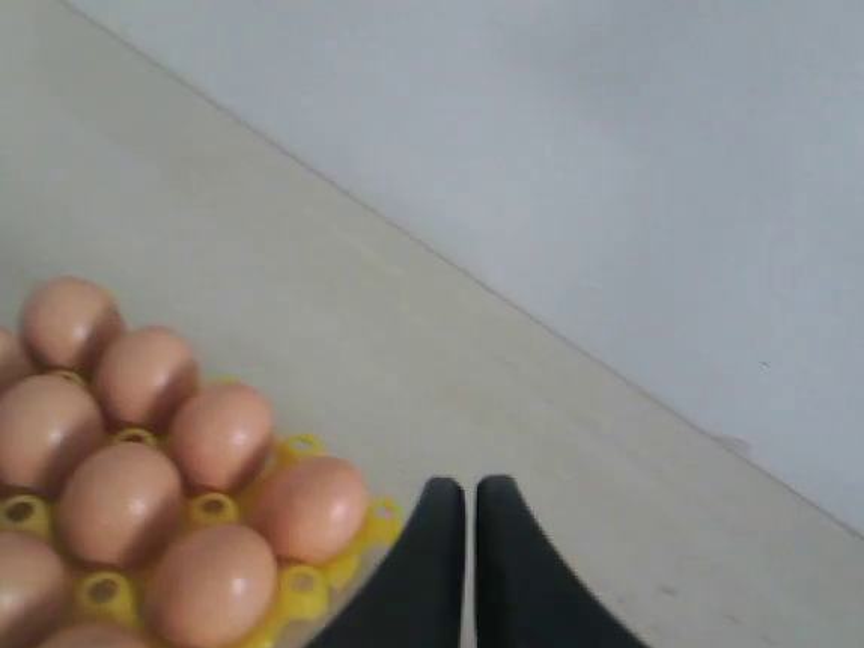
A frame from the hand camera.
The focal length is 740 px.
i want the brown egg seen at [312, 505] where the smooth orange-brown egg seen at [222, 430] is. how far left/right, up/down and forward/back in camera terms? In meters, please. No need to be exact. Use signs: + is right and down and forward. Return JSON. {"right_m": -0.04, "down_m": -0.03, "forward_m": 0.01}
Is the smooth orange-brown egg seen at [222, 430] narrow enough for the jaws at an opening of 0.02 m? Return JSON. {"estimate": false}
